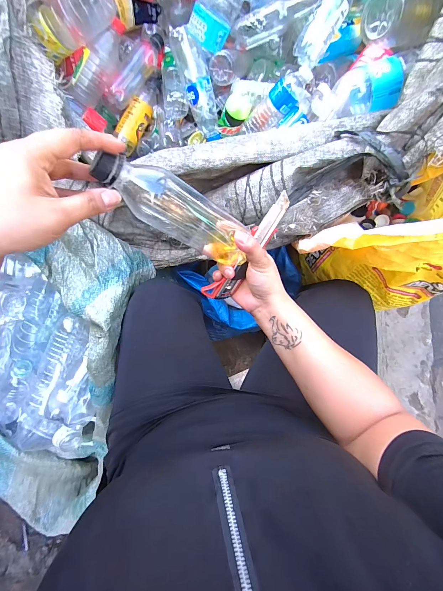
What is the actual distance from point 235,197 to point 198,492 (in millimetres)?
445

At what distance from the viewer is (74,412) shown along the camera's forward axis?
0.586 metres

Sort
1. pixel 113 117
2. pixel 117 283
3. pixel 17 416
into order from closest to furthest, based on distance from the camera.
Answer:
1. pixel 117 283
2. pixel 17 416
3. pixel 113 117

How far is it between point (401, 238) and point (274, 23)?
589mm

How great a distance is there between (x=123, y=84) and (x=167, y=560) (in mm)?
816

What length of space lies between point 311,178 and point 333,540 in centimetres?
45.2

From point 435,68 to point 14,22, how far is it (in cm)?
68.5

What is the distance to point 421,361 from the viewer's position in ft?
3.048

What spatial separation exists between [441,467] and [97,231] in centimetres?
61.9

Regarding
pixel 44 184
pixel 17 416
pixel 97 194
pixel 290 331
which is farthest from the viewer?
pixel 17 416

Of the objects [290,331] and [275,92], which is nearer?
[290,331]

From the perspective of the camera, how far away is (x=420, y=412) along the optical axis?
2.923 feet

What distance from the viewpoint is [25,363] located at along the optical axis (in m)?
0.591

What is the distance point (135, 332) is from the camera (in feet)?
1.661

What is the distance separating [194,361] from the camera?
538 mm

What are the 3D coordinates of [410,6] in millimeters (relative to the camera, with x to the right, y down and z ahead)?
(381, -580, 559)

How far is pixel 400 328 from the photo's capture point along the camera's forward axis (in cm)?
96.0

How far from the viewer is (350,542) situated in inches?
6.58

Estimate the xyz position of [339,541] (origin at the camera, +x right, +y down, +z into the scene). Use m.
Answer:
(0.072, 0.150, 0.169)

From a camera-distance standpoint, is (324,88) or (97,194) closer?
(97,194)

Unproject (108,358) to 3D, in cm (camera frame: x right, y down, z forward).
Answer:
(-19.7, 10.9, 48.4)

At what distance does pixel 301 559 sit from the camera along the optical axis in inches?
6.67

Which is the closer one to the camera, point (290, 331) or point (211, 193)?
point (290, 331)
